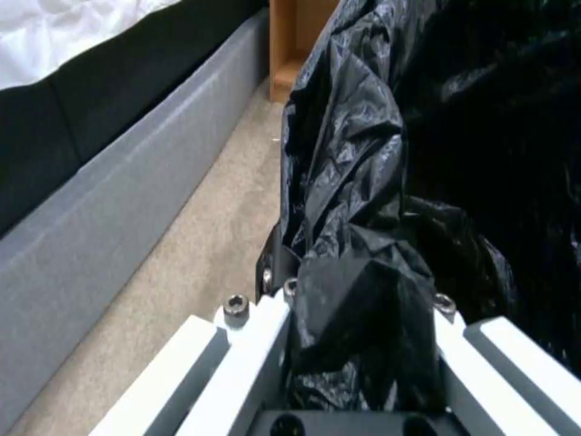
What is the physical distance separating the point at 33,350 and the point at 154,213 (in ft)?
0.821

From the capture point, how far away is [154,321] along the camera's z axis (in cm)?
51.4

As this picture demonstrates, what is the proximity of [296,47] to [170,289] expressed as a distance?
94.2 centimetres

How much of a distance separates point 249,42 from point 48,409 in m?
0.838

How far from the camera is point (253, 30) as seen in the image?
95.5 centimetres

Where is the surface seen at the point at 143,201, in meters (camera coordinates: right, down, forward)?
(-0.274, -0.023, 0.555)

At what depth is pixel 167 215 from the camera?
631 millimetres

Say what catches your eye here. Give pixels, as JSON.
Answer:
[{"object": "black bag", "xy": [363, 254]}]

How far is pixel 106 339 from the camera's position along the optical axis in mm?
490

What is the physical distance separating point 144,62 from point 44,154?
0.729ft

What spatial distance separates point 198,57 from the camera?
718 millimetres

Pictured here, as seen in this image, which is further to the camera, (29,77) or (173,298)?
(173,298)

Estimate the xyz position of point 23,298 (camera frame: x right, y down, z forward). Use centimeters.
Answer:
(-34.1, 7.8, 37.7)

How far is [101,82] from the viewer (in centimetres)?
46.2

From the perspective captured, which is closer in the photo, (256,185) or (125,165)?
(125,165)

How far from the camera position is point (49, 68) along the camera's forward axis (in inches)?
13.08

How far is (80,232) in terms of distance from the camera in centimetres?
43.8

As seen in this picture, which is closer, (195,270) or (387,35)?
(387,35)
